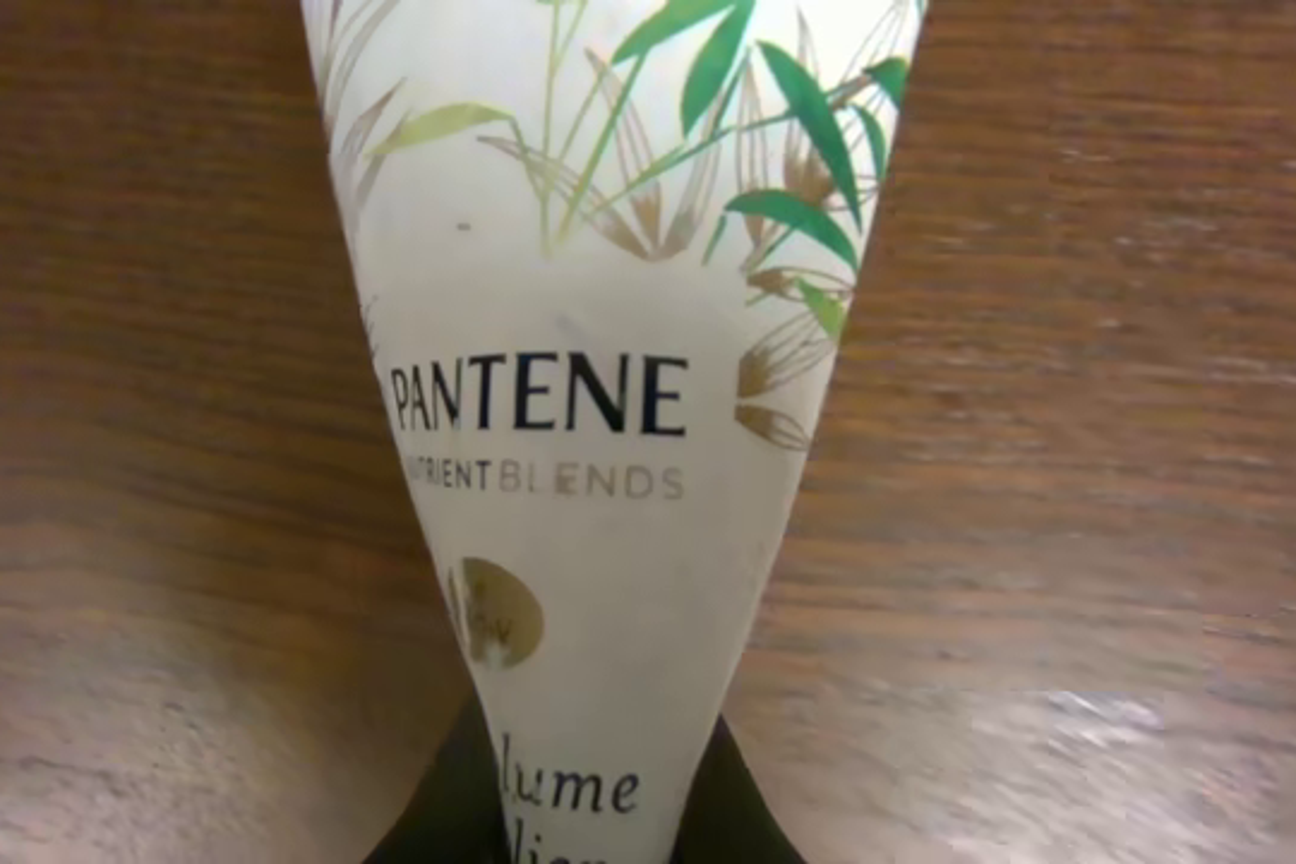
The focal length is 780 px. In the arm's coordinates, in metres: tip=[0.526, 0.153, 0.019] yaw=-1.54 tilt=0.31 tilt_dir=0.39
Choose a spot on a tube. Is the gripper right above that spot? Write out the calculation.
Tube: pixel (606, 159)
Spot straight below the gripper: (598, 638)
Gap right in the image ≈ 0.004 m
Gap up in the image ≈ 0.062 m
Image right, in the arm's axes = (cos(yaw), sin(yaw)) = (cos(-1.54), sin(-1.54)) = (0.031, -1.000)
Image up, in the arm's axes = (-sin(yaw), cos(yaw)) = (1.000, 0.031)
Move = gap right · image right + gap up · image up = 0.004 · (0.031, -1.000) + 0.062 · (1.000, 0.031) = (0.062, -0.002) m
Goal = tip + move = (0.526, 0.153) + (0.062, -0.002) = (0.588, 0.151) m
Length of the move = √(0.062² + (-0.002)²) = 0.062 m
Lined up (within 0.02 m)? 0.062 ≥ 0.02, so no
